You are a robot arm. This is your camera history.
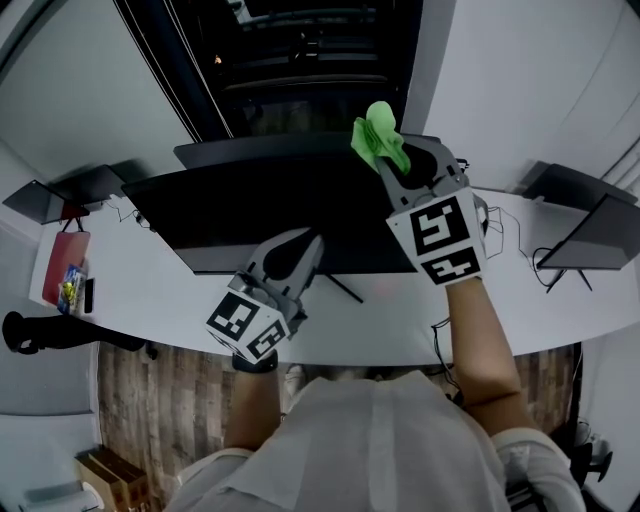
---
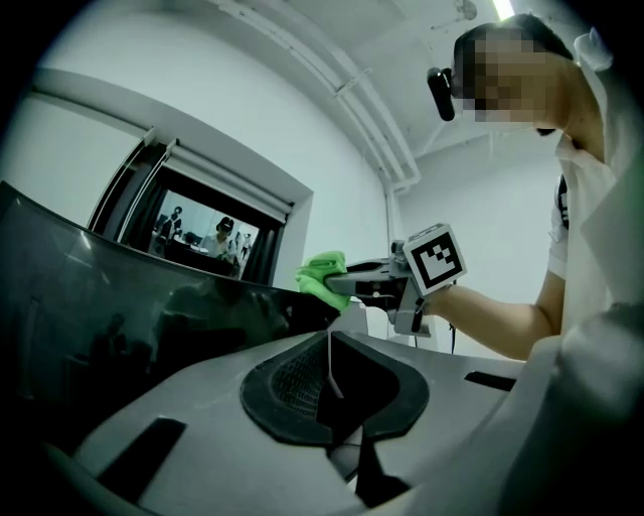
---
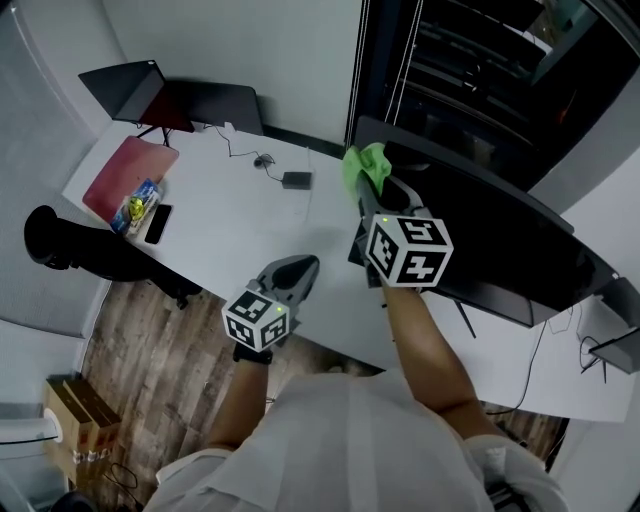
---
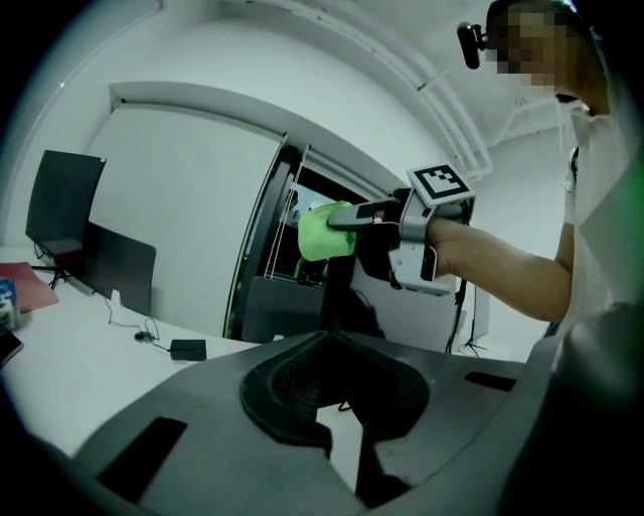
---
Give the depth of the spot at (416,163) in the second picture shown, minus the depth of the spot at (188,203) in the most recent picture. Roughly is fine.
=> 136 centimeters
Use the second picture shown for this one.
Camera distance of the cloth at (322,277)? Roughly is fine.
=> about 24 centimeters
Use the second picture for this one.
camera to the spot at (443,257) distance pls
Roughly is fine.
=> about 15 centimeters
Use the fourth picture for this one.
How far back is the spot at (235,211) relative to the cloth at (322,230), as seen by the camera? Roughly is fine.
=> about 40 centimeters
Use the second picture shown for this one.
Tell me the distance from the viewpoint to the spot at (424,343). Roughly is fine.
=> about 62 centimeters
